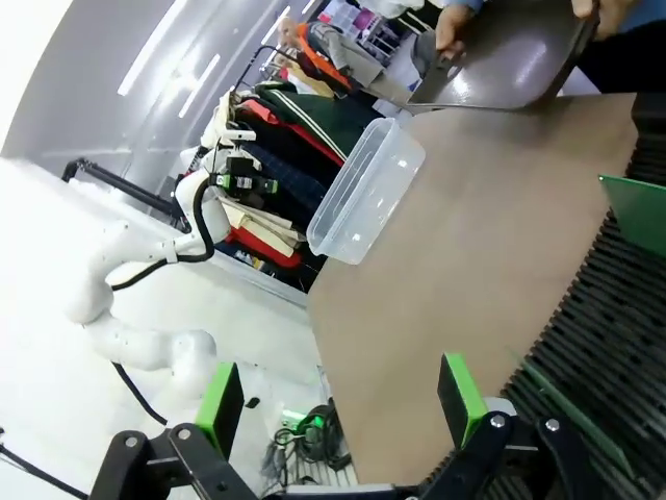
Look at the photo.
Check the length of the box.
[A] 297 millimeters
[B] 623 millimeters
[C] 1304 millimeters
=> [A] 297 millimeters
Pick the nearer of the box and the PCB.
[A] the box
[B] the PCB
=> [B] the PCB
